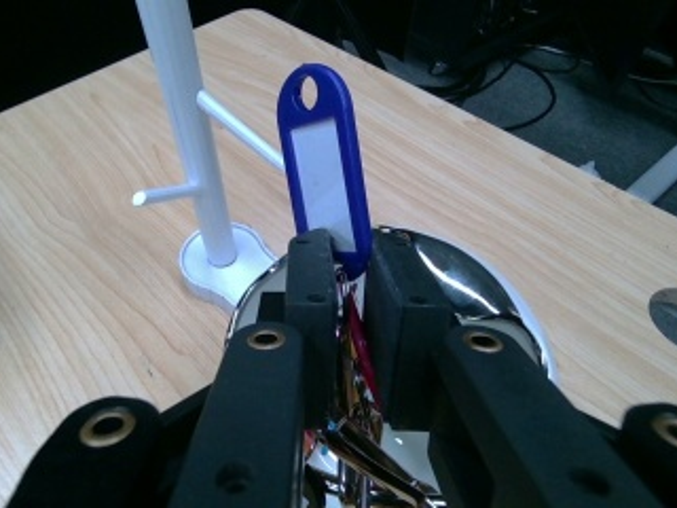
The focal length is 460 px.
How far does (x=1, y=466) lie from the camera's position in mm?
234

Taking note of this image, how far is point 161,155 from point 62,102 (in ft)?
0.468

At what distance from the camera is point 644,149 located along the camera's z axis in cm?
142.4

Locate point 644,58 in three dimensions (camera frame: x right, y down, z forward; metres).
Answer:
(1.115, -0.717, 1.743)

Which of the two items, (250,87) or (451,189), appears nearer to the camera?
(451,189)

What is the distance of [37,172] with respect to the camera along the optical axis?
1.222ft

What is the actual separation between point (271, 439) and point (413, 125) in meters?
0.399

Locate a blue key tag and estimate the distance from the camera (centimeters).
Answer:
[324, 161], 11.5 centimeters

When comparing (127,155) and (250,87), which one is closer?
(127,155)

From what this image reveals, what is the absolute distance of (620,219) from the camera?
35.7cm

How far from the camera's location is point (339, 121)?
0.350 ft

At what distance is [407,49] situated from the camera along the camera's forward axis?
1.553 metres

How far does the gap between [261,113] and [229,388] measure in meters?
0.402

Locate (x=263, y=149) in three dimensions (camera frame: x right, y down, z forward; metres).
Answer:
(-0.037, -0.050, 0.220)

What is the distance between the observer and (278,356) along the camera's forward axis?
68mm

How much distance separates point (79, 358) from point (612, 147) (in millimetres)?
1561

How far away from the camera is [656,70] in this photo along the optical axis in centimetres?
169.0

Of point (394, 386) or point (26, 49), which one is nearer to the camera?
point (394, 386)
